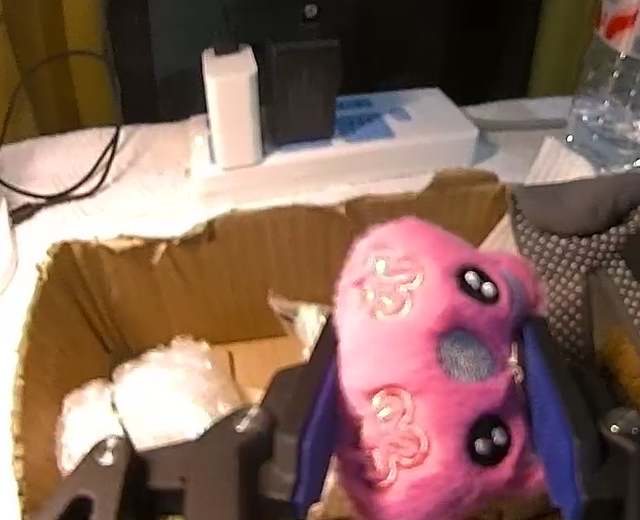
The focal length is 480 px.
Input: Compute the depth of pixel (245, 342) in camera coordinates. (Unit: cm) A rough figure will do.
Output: approximately 21 cm
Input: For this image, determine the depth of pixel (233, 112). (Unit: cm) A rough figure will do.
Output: approximately 25 cm
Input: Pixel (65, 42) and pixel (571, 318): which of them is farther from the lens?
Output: pixel (65, 42)
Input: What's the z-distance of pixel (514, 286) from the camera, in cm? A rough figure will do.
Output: approximately 11 cm
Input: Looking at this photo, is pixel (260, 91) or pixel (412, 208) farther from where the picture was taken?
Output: pixel (260, 91)
